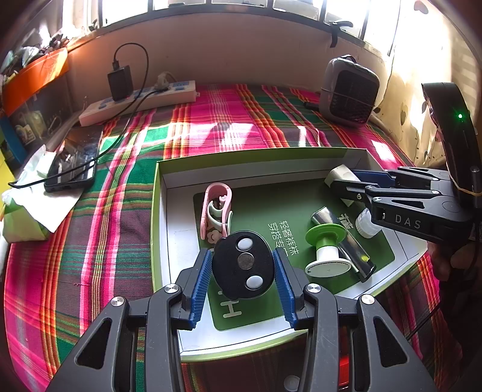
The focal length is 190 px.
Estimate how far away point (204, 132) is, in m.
0.23
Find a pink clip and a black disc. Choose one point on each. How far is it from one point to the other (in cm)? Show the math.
Pink clip: at (220, 191), depth ≈ 15.3 cm
Black disc: at (238, 270), depth ≈ 11.1 cm
Gap across the image ≈ 5.4 cm
Depth gap = 15.3 − 11.1 = 4.2 cm
Total distance = √(gap across the image² + depth gap²) = √(5.4² + 4.2²) = 6.8 cm
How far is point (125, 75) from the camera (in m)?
0.24
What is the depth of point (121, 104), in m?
0.26
